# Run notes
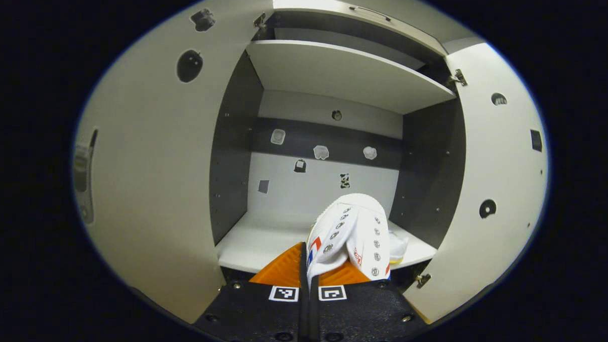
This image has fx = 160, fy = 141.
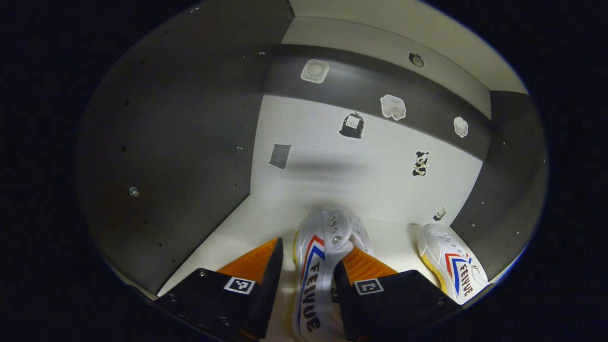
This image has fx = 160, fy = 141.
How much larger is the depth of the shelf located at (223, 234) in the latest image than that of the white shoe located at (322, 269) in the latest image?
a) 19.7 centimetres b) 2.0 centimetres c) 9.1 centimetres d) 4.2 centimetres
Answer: c
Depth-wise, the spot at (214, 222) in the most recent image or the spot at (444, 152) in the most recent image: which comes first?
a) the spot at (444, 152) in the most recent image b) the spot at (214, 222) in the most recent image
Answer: b
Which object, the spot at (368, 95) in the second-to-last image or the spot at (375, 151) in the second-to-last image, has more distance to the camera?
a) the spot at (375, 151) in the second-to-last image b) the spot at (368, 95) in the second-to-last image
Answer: a
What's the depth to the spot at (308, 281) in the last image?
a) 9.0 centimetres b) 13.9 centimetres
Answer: a
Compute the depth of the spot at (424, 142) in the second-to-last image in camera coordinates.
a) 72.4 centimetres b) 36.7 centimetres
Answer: b
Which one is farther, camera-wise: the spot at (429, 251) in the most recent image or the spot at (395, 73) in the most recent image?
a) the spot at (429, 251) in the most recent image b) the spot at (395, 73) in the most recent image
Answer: b
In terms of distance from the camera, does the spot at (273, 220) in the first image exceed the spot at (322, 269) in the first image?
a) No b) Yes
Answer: b
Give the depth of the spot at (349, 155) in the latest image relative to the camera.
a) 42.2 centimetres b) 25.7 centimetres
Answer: b
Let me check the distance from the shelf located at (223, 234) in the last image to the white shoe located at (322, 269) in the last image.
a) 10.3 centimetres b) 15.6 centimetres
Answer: b
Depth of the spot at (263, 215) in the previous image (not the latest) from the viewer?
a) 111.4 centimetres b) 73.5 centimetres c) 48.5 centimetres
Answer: c
